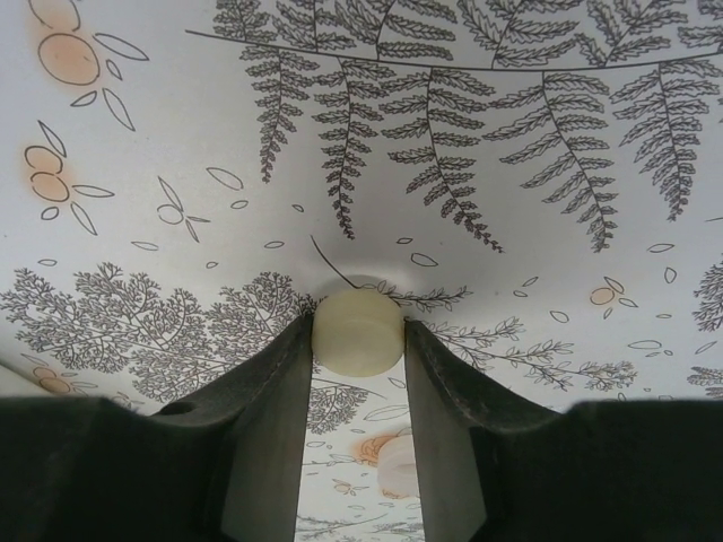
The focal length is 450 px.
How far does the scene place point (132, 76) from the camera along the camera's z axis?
0.100 meters

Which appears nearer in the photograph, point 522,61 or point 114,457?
point 114,457

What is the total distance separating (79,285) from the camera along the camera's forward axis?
0.141 m

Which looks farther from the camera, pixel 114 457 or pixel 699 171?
pixel 699 171

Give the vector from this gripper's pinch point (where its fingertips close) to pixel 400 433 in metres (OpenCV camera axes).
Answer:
(0.018, 0.052, 0.042)

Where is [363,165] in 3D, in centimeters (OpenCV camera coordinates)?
(0.0, -2.6, 11.3)

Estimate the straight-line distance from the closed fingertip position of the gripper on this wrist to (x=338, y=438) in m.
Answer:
0.073

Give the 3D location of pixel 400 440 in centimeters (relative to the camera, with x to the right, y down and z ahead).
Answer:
(1.6, 7.4, 19.1)

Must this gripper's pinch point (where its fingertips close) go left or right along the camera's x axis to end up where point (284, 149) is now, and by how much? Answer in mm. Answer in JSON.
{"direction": "left", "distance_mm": 18}

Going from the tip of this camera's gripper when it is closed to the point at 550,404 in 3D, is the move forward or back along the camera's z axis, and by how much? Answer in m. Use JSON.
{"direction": "forward", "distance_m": 0.027}

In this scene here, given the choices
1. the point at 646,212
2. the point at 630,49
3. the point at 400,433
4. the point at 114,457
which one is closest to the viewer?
the point at 114,457

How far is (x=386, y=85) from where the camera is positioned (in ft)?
0.329

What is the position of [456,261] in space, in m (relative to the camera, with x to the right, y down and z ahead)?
(0.028, -0.002, 0.132)

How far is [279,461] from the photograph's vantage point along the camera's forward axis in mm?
89

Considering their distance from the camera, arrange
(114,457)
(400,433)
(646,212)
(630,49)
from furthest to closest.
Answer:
(400,433)
(646,212)
(630,49)
(114,457)

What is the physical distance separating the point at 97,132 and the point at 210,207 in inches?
1.25

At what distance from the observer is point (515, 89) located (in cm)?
10.0

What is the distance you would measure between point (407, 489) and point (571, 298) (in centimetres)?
13.0

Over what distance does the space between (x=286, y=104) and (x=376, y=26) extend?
0.026m

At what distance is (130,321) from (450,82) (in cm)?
12.6

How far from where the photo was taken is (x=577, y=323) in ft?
0.482

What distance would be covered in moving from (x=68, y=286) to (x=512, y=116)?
0.141 metres

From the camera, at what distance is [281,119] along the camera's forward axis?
0.106 metres

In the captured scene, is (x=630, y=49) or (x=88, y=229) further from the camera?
(x=88, y=229)

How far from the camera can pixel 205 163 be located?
0.113 meters

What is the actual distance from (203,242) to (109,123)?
3.8cm

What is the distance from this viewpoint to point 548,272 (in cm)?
13.3
